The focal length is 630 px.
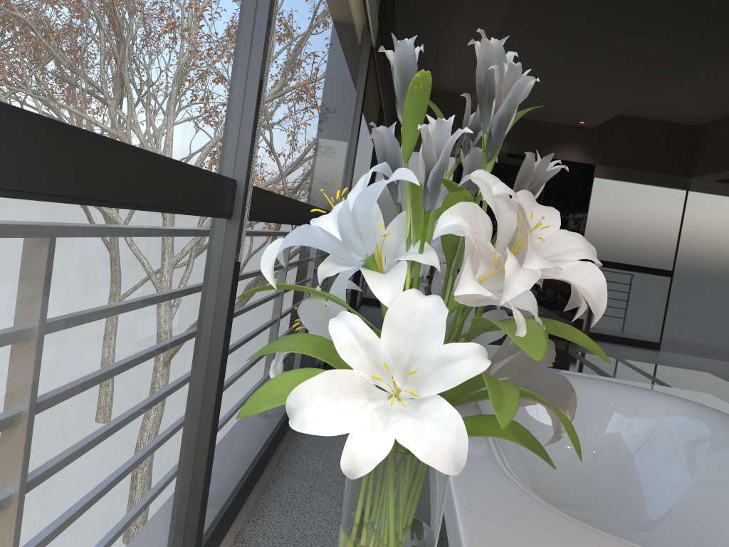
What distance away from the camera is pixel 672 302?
13.3 ft

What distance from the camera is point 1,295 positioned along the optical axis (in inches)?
72.9

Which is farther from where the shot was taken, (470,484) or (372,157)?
(372,157)

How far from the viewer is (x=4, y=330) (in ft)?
11.2

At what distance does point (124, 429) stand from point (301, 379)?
3.61 ft

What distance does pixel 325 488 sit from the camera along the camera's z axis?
2448 mm

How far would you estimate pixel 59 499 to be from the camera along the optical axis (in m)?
1.62

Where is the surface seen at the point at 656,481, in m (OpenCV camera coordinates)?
(1.17, 0.85, 2.52)

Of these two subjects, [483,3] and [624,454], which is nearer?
[624,454]

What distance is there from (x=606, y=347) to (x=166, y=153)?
6.91 m

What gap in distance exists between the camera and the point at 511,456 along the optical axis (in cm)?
259

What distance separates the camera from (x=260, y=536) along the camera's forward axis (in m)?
2.01

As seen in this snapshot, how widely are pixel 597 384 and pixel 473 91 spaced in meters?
2.10

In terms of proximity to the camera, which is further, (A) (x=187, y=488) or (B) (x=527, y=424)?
(B) (x=527, y=424)

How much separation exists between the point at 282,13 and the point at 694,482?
10535 mm

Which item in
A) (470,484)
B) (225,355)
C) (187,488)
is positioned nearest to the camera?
(470,484)

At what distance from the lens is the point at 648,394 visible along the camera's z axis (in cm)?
274

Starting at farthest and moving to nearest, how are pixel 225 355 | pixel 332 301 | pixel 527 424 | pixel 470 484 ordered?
pixel 527 424 > pixel 225 355 > pixel 470 484 > pixel 332 301

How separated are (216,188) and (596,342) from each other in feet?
11.0

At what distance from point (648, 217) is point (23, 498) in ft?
12.6

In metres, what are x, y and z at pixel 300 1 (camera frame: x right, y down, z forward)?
(-0.26, -1.09, 2.59)

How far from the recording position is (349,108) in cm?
559

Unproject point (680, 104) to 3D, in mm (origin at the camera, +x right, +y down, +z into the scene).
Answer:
(1990, -1026, 3979)
